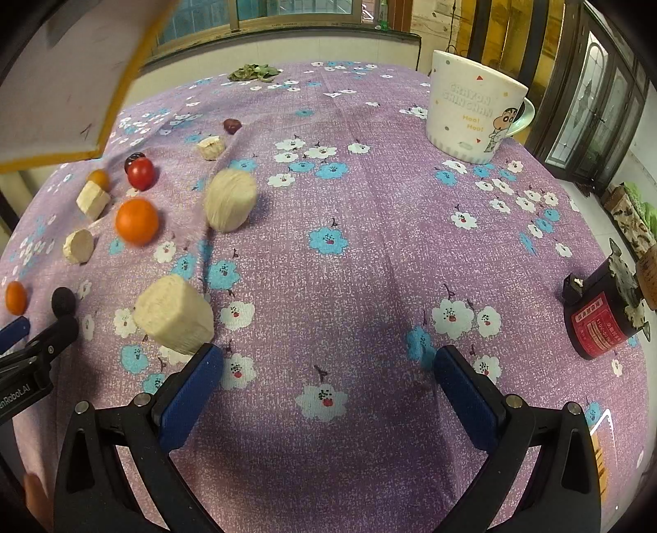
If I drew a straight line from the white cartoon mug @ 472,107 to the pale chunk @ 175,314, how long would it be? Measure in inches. 10.1 in.
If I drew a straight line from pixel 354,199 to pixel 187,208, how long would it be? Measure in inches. 4.9 in.
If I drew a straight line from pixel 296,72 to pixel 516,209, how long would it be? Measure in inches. 19.5 in.
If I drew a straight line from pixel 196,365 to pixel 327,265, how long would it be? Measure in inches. 3.3 in.
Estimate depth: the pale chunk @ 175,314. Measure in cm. 8.8 cm.
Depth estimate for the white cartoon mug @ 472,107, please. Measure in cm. 15.6 cm.
